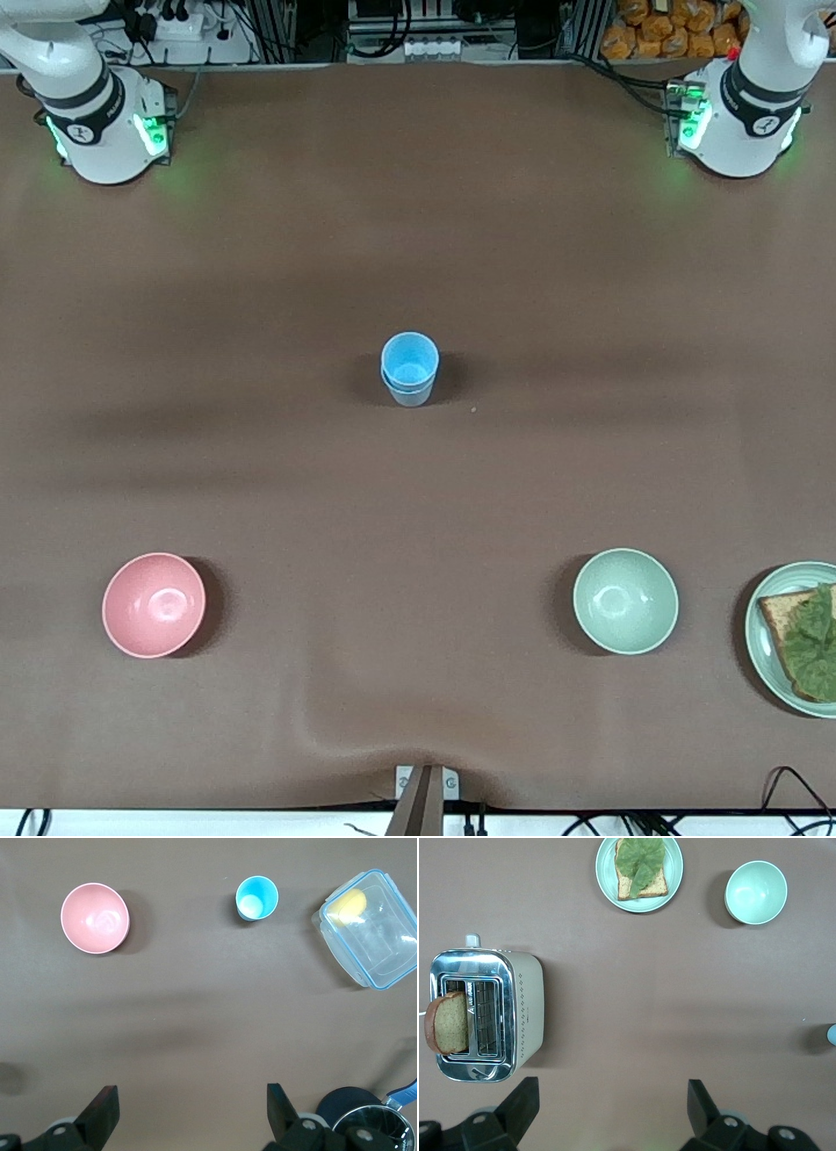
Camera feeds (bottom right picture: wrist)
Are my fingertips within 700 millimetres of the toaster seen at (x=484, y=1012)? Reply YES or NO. YES.
